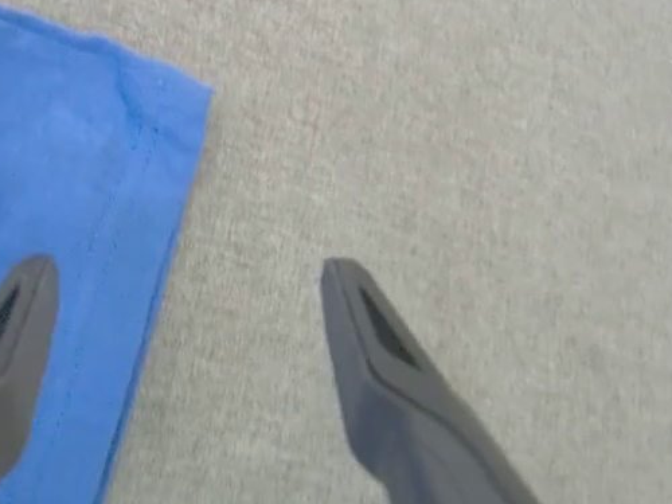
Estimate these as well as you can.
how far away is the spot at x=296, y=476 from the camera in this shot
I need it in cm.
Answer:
17.7 centimetres
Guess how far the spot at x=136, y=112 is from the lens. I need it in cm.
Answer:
17.0 centimetres
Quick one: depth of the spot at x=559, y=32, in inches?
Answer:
10.2 inches
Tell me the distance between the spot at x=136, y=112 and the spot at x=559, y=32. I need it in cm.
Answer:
16.6 centimetres
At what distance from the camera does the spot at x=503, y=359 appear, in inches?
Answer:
8.4 inches
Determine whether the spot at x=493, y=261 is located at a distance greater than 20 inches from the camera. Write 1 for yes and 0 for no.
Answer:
0
